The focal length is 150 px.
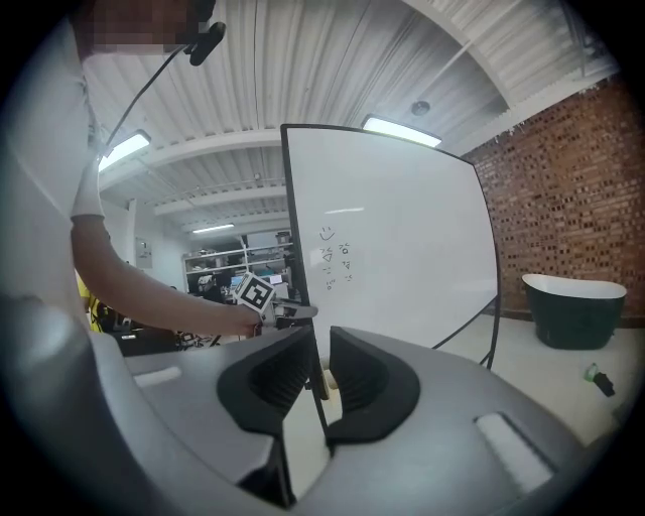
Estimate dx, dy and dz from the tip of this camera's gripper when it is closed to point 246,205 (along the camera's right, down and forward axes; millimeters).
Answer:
(-1878, -1184, 3341)

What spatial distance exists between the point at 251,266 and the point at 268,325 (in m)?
4.011

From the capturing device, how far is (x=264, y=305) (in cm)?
29.8

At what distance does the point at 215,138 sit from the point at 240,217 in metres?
2.717

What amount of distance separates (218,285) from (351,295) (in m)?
3.244

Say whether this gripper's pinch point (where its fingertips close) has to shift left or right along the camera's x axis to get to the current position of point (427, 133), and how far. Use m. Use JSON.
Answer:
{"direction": "right", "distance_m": 1.236}

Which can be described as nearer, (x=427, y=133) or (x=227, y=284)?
(x=427, y=133)

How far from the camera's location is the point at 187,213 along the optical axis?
9.940 feet

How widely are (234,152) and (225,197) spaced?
124.0 cm

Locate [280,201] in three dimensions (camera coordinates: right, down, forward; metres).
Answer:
(-1.061, -1.252, 3.648)

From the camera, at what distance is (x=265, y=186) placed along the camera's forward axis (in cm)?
292.3

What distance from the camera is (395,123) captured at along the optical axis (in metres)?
1.189

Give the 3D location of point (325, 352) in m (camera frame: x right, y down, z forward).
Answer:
(0.005, 0.276, 0.371)

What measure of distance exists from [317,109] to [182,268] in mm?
4673

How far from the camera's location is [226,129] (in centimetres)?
133.1

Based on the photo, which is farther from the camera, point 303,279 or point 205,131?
point 205,131

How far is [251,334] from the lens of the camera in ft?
0.978

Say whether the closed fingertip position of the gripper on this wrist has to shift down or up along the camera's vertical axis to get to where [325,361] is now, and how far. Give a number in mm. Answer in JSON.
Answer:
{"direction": "down", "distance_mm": 251}

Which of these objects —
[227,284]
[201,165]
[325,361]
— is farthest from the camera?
[227,284]

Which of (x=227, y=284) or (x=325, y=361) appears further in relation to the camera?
(x=227, y=284)

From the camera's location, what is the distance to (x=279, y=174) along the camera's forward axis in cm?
259.8

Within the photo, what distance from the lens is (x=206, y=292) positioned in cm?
251.0

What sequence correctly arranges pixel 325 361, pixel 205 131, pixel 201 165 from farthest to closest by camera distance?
pixel 201 165, pixel 205 131, pixel 325 361

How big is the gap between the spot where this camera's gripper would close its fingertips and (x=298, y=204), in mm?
335

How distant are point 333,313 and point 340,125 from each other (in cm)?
219.5

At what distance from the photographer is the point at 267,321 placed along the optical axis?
0.991 feet

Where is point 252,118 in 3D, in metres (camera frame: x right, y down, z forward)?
(-0.789, -1.483, 1.294)
